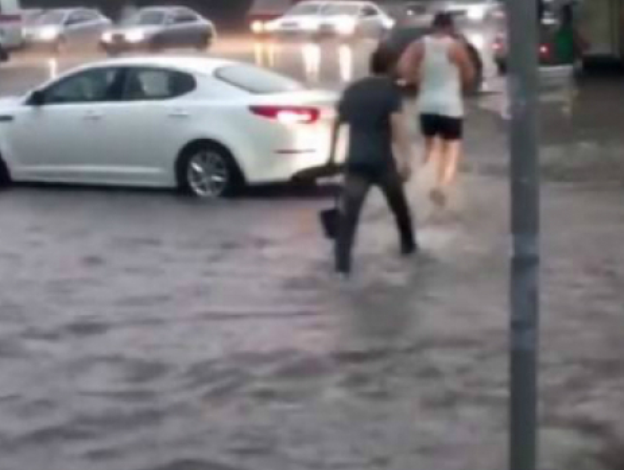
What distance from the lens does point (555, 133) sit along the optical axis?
2590 cm

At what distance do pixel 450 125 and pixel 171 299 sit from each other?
18.6ft

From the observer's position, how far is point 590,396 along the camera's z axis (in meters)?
10.4

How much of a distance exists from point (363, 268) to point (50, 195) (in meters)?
6.47

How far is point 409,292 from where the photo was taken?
45.0 ft

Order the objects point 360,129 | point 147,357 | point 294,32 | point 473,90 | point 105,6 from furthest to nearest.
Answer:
point 105,6 > point 294,32 > point 473,90 > point 360,129 > point 147,357

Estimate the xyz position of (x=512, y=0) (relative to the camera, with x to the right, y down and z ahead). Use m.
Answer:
(0.45, -0.53, 4.68)

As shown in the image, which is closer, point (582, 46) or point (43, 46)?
point (582, 46)

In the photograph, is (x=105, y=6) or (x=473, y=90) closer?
(x=473, y=90)

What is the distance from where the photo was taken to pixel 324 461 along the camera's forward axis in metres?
9.22

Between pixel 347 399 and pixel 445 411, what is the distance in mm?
586

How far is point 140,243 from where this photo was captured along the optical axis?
16.7 meters

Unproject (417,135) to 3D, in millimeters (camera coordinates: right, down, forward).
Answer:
(1311, -1246, 25909)

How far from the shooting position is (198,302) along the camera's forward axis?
44.5 ft

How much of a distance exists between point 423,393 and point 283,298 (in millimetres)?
3174

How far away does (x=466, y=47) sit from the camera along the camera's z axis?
20.4 m

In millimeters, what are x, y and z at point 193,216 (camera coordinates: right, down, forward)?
(-1062, -169, 18501)

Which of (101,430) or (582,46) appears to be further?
(582,46)

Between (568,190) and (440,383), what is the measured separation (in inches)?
348

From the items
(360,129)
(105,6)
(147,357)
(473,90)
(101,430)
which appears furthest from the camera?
(105,6)

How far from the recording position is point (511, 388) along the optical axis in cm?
503

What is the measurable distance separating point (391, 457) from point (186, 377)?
2088 millimetres

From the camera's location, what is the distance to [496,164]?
22.3 m
